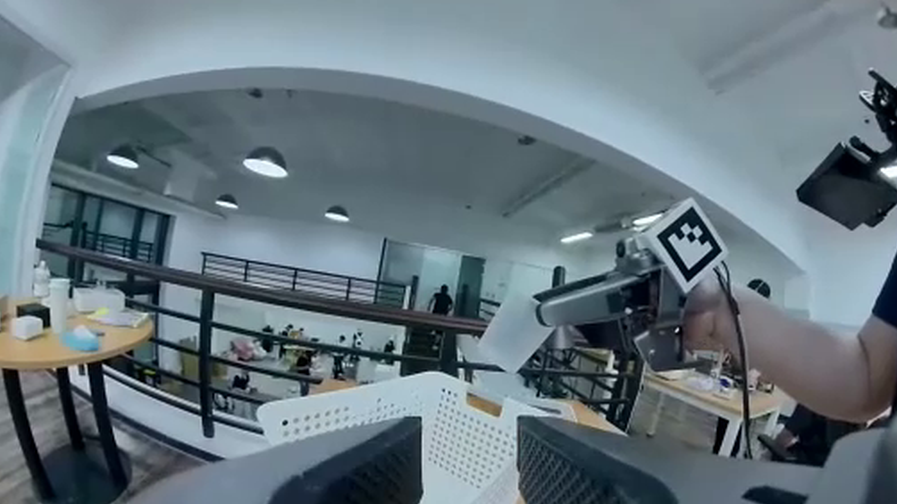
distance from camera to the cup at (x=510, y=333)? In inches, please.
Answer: Approximately 10.6 in
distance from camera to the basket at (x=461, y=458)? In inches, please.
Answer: Approximately 18.1 in
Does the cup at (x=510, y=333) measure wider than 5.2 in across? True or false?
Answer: False
